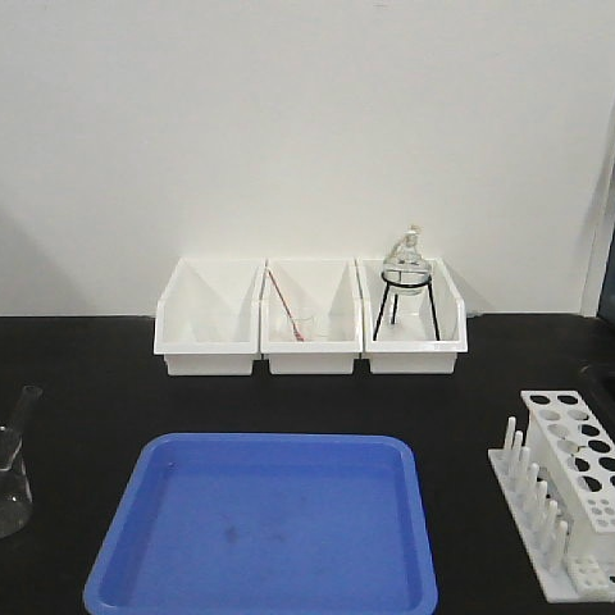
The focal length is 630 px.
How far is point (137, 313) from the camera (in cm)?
116.2
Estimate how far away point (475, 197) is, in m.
1.08
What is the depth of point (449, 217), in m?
1.09
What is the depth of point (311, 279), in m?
1.13
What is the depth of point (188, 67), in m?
1.00
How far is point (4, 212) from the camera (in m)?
1.09
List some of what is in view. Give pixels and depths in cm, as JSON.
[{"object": "small beaker in bin", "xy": [296, 326], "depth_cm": 107.4}, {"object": "glass alcohol lamp", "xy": [406, 272], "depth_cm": 101.6}, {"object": "blue plastic tray", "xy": [194, 510], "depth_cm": 72.7}, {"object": "white test tube rack", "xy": [582, 501], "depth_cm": 61.7}]
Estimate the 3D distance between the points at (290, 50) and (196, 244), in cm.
35.8
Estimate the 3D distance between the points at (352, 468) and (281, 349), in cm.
23.3
